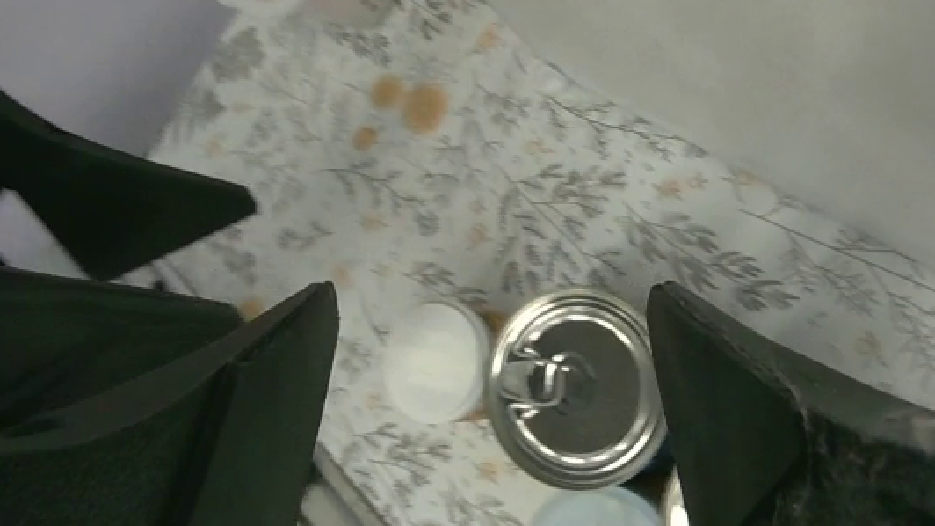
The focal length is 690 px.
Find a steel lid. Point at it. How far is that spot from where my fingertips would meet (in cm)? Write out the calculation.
Where the fingertips would meet: pixel (493, 296), depth: about 14.9 cm
Steel lid: pixel (573, 405), depth: about 29.5 cm
Forward = object depth - fingertip depth = 29.5 - 14.9 = 14.6 cm
Right of the fingertips: about 3.4 cm
Down from the fingertips: about 6.5 cm
Straight-line distance = sqrt(forward^2 + right^2 + down^2) = sqrt(14.6^2 + 3.4^2 + 6.5^2) = 16.3 cm
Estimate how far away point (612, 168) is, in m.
0.426
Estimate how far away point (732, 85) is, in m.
0.252
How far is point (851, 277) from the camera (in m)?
0.353
